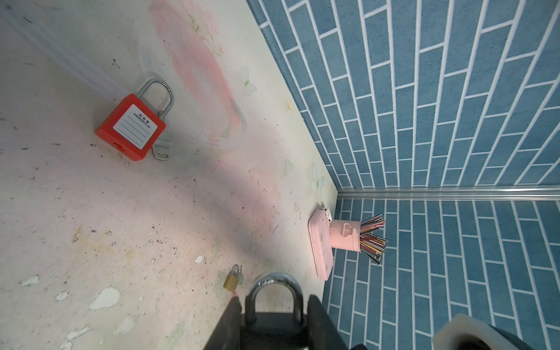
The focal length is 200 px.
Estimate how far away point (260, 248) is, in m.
0.38
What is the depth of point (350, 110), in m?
0.52
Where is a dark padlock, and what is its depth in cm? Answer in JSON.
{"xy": [269, 330], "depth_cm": 8.5}
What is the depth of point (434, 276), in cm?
59.3
